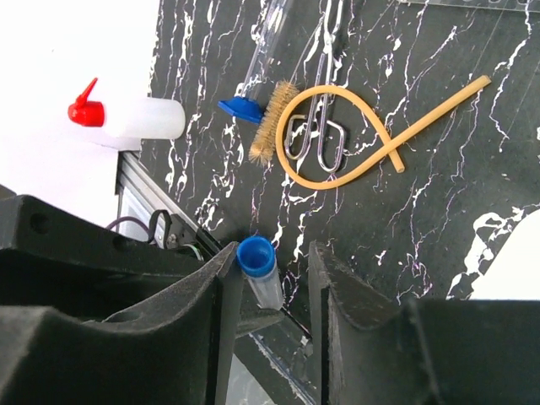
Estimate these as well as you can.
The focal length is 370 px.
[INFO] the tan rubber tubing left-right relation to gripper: right
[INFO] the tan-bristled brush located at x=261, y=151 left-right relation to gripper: left
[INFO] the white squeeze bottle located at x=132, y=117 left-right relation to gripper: left
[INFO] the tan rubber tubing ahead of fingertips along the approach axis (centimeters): 15
